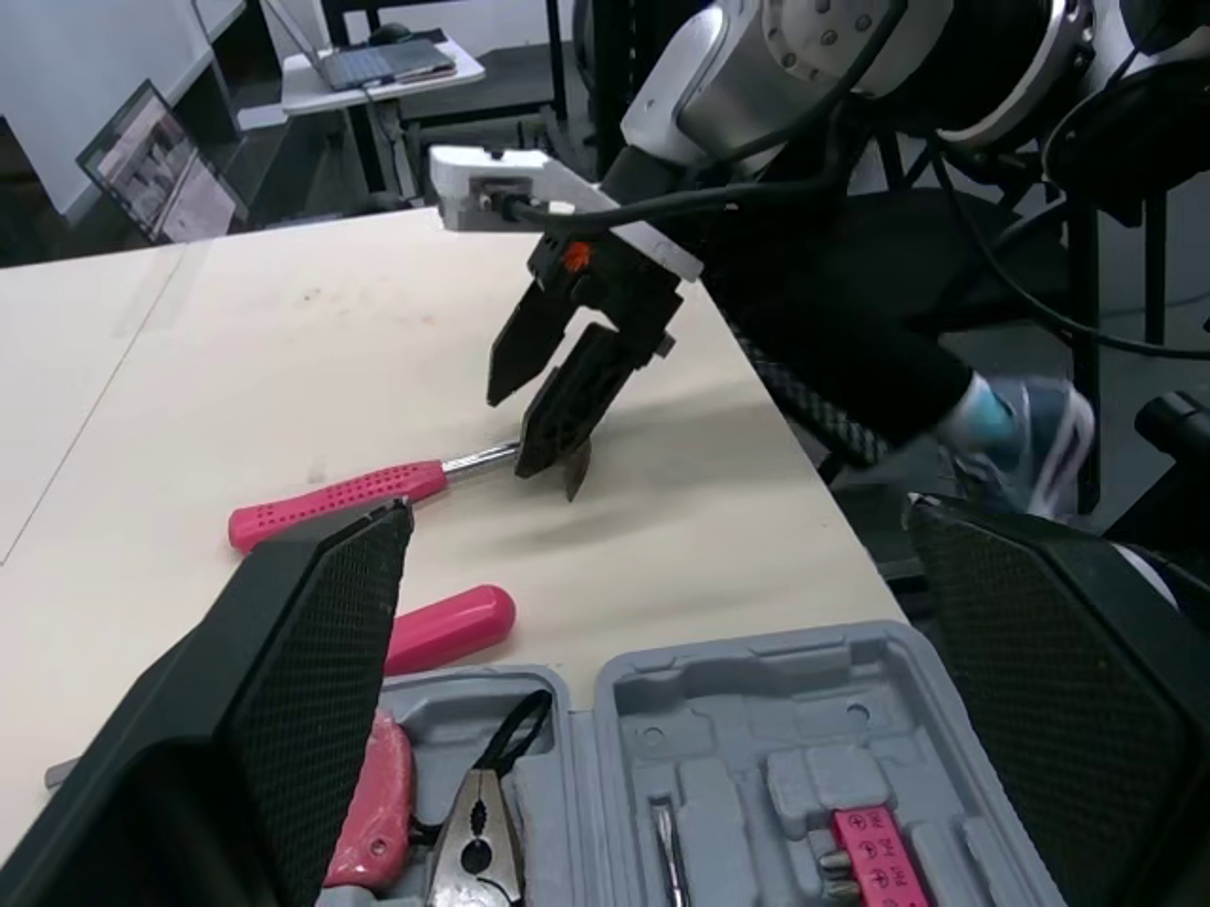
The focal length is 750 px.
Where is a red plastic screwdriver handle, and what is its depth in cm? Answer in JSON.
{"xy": [418, 480], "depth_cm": 35.2}
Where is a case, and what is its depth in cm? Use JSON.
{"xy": [762, 735], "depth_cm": 24.2}
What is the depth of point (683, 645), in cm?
26.3
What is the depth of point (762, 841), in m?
0.217
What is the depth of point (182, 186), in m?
0.961
